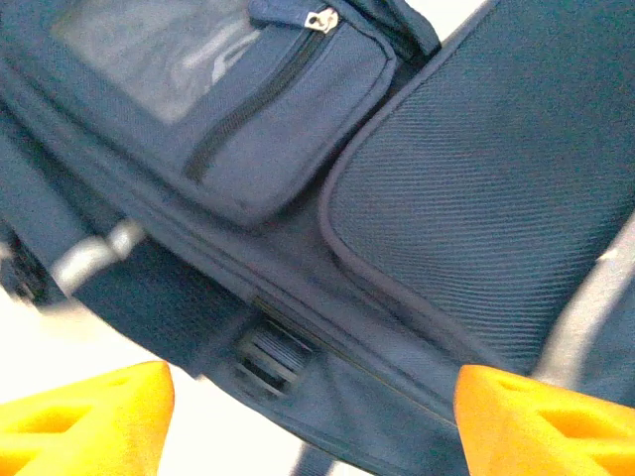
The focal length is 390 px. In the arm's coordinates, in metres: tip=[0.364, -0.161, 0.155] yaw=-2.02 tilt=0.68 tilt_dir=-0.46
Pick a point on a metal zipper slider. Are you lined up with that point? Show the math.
Metal zipper slider: pixel (324, 20)
Where the gripper would land, going straight down: (312, 365)
Error right in the image ≈ 0.005 m
Error up in the image ≈ 0.156 m
Image right, in the arm's axes = (cos(yaw), sin(yaw)) = (cos(-2.02), sin(-2.02)) = (-0.434, -0.901)
Image up, in the arm's axes = (-sin(yaw), cos(yaw)) = (0.901, -0.434)
Move = error right * image right + error up * image up = 0.005 * (-0.434, -0.901) + 0.156 * (0.901, -0.434) = (0.138, -0.072) m
Target = tip + move = (0.364, -0.161) + (0.138, -0.072) = (0.502, -0.233) m
Distance to move = sqrt(0.138^2 + (-0.072)^2) = 0.156 m
Lined up (within 0.02 m)? 0.156 >= 0.02, so no
